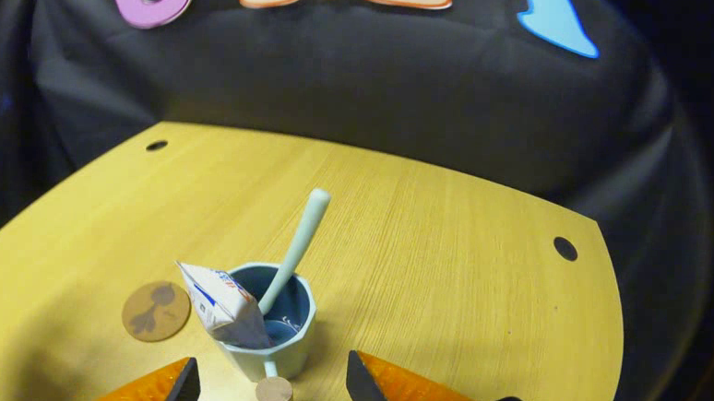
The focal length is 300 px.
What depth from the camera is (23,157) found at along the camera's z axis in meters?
0.497

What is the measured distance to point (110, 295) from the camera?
0.233 metres

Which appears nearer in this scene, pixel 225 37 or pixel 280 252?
pixel 280 252

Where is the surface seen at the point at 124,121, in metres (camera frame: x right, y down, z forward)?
(-0.643, -0.297, 0.638)

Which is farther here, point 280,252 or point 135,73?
point 135,73

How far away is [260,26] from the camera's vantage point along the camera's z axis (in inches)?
18.94

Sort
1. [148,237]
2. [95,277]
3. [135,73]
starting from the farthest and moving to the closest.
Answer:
1. [135,73]
2. [148,237]
3. [95,277]

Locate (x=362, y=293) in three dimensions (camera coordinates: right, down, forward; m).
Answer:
(0.009, 0.109, 0.296)

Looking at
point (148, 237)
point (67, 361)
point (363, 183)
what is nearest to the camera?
point (67, 361)

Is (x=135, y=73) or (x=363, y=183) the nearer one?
(x=363, y=183)

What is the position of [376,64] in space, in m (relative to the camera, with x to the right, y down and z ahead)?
(0.055, -0.287, 0.505)

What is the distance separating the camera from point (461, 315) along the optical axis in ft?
0.927

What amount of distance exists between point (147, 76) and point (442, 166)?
2.502ft

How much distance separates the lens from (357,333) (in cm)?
25.4

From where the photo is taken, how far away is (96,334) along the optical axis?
0.612 feet

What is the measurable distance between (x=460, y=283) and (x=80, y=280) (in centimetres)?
47.8

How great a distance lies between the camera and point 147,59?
536mm

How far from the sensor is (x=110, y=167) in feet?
1.591

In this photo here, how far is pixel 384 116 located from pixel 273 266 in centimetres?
46.0

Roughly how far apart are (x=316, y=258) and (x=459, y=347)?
19.6cm

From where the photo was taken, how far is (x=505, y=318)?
11.12 inches

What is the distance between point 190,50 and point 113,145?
464mm

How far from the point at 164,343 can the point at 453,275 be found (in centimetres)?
32.7
